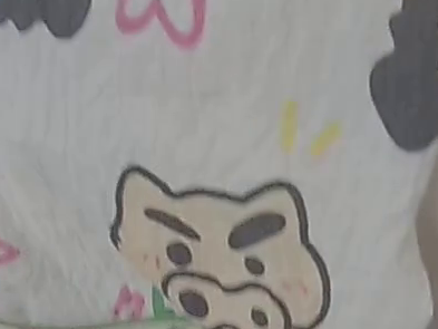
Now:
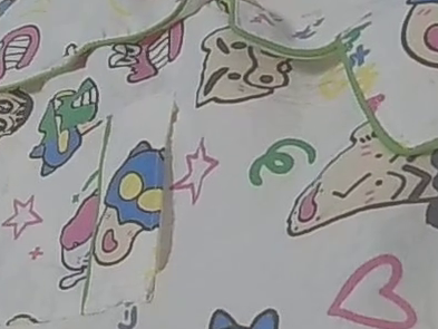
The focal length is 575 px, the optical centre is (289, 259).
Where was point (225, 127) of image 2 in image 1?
out of view
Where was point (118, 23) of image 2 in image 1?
out of view
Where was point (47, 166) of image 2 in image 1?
out of view
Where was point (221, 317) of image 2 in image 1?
out of view
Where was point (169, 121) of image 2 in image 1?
out of view
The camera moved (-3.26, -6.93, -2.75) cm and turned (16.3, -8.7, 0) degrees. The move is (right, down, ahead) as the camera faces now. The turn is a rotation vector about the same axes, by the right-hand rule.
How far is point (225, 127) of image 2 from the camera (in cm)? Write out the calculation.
Match in image 1: out of view, so can't triangulate
Estimated depth ≈ 20.1 cm
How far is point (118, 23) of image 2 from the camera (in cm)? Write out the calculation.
Match in image 1: out of view, so can't triangulate
Estimated depth ≈ 28.4 cm
